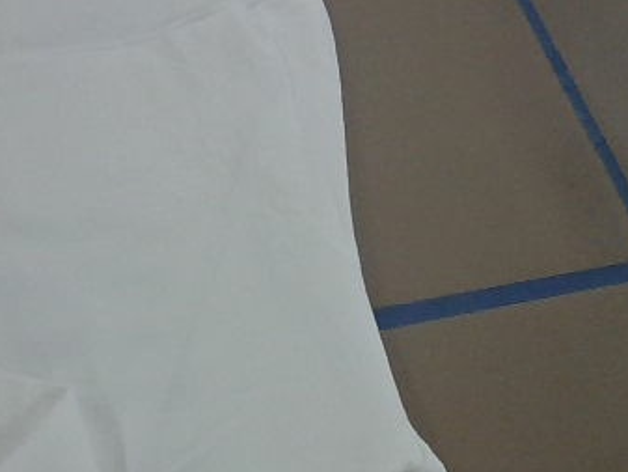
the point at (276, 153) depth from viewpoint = 380 mm
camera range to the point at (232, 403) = 306 mm
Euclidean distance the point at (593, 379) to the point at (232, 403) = 168 mm
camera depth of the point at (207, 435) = 296 mm
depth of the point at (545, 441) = 349 mm
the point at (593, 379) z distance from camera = 375 mm
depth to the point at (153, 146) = 359 mm
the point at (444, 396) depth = 344 mm
